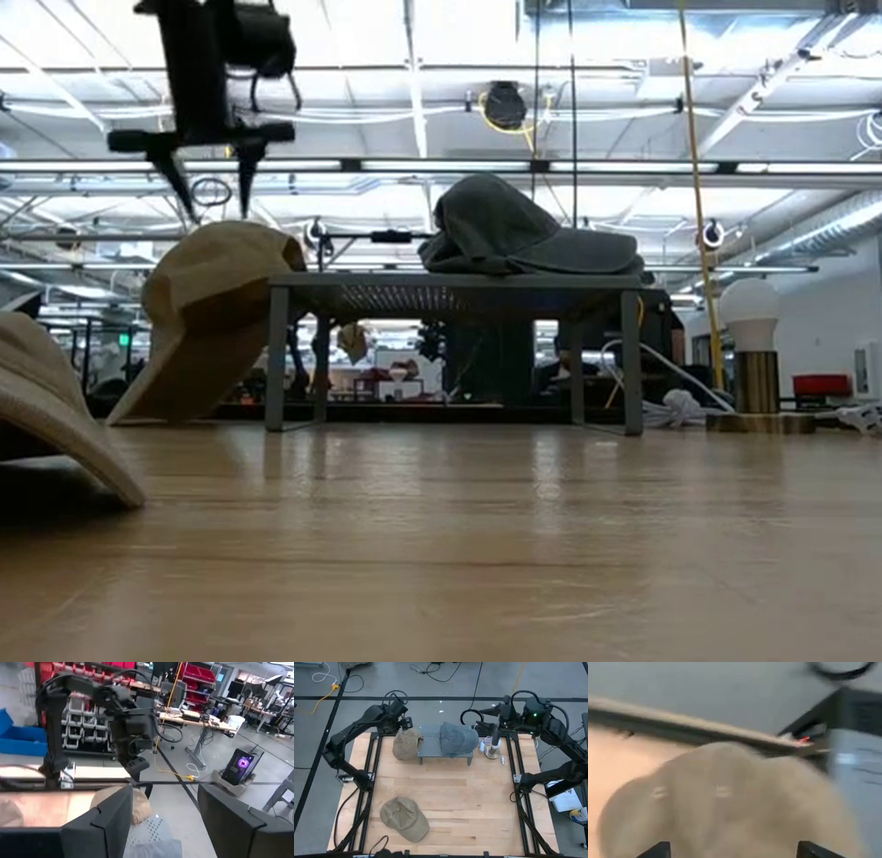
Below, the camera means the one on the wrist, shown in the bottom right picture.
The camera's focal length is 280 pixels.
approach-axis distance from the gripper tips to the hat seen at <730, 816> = 95 millimetres.
